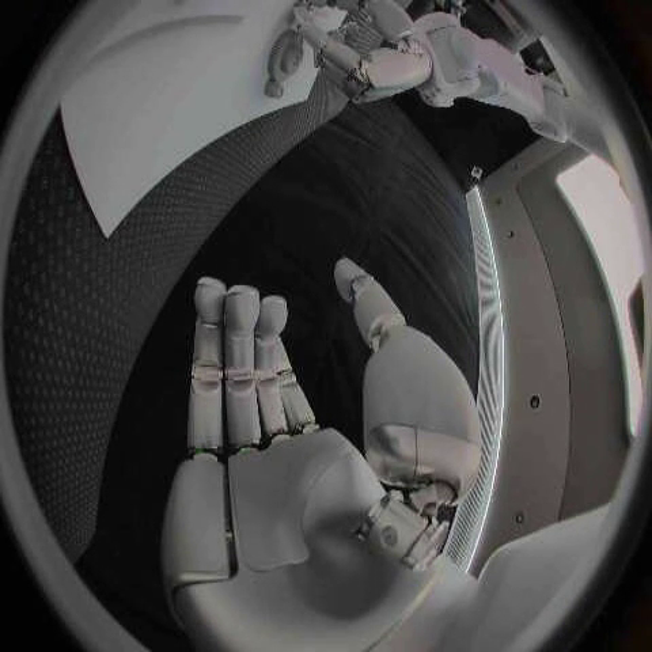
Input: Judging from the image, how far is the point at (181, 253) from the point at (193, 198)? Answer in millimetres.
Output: Best guess: 69 millimetres.
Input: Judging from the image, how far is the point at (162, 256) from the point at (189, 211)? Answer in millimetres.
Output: Best guess: 57 millimetres.
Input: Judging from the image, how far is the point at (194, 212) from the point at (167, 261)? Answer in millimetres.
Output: Best guess: 64 millimetres.
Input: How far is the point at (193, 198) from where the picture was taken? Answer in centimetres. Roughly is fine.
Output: Approximately 18 centimetres.
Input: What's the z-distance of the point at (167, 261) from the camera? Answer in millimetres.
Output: It's roughly 186 millimetres from the lens.
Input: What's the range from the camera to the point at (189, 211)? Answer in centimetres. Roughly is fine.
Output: 18 centimetres.
